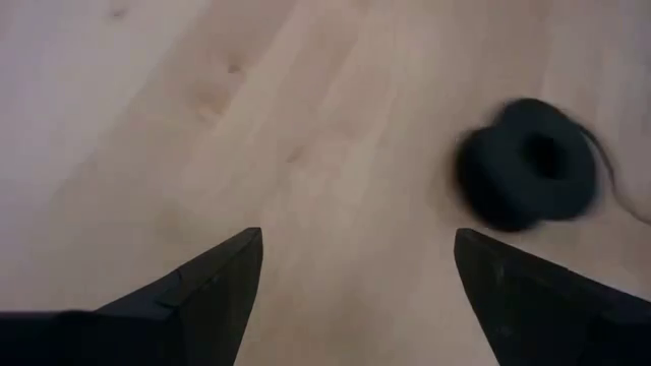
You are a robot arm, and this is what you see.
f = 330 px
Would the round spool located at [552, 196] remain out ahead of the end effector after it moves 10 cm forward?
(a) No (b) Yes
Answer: a
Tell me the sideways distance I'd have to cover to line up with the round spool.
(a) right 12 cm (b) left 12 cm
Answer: a
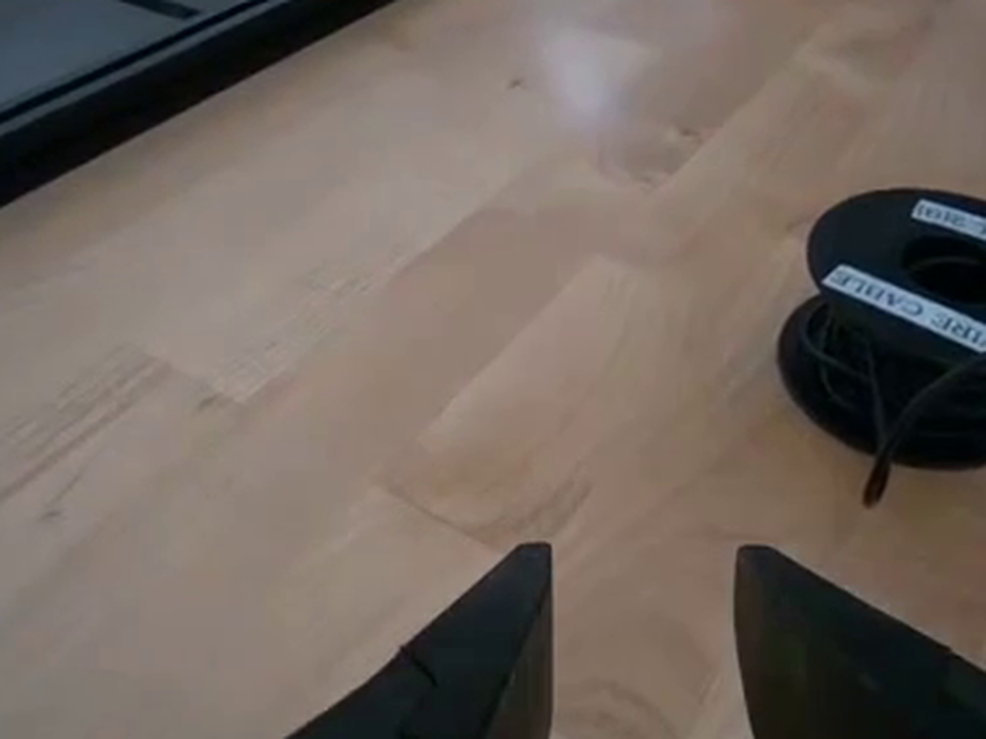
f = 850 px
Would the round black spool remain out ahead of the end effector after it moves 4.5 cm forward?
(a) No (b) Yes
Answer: b
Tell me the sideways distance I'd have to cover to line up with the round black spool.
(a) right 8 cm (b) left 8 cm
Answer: a
